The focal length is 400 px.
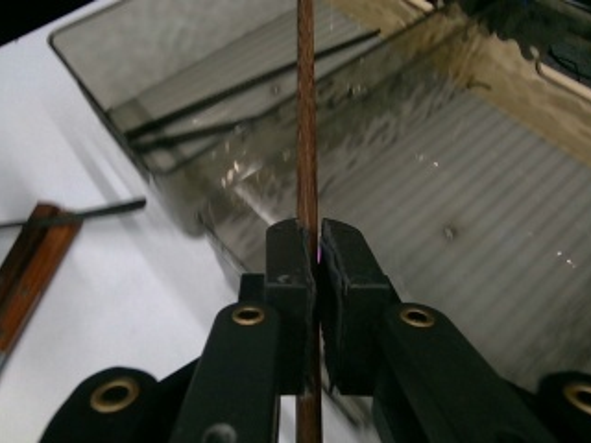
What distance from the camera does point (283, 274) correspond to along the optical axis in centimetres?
7.9

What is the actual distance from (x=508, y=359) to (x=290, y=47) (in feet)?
0.95

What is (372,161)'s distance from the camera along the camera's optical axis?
29.1 centimetres

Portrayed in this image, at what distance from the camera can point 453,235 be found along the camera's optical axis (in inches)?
10.31

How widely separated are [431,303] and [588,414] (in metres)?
0.19

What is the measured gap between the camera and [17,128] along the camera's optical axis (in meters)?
0.32

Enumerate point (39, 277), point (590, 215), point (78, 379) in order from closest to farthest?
point (78, 379)
point (39, 277)
point (590, 215)

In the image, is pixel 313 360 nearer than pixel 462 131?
Yes

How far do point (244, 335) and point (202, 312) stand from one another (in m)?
0.19

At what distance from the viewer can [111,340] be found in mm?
233

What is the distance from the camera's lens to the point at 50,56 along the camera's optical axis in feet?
1.18

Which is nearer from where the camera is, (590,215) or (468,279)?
(468,279)

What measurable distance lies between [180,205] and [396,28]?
253 mm

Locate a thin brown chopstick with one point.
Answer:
(305, 111)

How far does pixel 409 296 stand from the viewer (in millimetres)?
243

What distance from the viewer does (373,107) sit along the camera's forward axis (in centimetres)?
25.0

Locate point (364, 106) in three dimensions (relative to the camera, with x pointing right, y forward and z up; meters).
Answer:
(0.041, 0.243, 0.069)

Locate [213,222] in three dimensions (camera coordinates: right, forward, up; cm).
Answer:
(-4.0, 19.3, 0.0)
